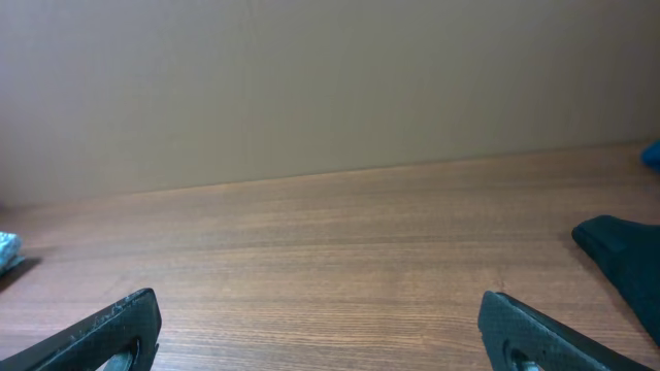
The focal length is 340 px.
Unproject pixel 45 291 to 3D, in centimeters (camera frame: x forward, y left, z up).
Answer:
(47.0, 39.9, -15.2)

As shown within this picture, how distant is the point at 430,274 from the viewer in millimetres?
357

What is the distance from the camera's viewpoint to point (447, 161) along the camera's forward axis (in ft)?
1.944

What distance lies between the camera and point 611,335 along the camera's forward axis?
0.855 ft

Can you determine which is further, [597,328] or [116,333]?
[597,328]

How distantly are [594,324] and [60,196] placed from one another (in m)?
1.022

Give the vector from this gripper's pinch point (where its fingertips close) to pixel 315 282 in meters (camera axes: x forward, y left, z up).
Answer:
(0.284, 0.013, -0.077)

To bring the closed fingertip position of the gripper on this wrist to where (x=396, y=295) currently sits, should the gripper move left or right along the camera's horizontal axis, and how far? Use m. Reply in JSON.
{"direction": "right", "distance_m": 0.071}

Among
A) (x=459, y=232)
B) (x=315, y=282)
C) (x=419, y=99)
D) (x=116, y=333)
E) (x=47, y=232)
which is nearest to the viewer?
(x=116, y=333)

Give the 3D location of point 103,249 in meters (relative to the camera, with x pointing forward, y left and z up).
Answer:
(0.546, 0.368, -0.108)

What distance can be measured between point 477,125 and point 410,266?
304 mm

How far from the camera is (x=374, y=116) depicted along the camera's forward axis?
1.886ft

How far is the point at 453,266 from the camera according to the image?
361 mm

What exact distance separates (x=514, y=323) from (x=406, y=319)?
0.251 metres

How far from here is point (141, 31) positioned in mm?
570

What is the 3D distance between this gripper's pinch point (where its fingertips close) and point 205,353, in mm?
284

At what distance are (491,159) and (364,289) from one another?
1.166 ft

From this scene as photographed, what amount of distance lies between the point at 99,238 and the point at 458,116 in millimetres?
655

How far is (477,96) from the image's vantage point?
0.530 metres

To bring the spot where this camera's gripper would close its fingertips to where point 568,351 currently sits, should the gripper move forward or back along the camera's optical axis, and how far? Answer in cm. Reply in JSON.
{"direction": "back", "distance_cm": 3.2}

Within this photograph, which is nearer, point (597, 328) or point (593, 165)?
point (597, 328)

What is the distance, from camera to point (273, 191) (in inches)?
24.53

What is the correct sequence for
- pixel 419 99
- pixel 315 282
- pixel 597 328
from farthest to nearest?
1. pixel 419 99
2. pixel 315 282
3. pixel 597 328

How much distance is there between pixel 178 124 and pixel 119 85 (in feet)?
0.424

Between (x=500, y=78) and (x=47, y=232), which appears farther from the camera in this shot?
(x=47, y=232)

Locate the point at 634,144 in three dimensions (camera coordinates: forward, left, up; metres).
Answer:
(0.515, -0.479, 0.061)

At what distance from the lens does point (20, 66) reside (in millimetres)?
645
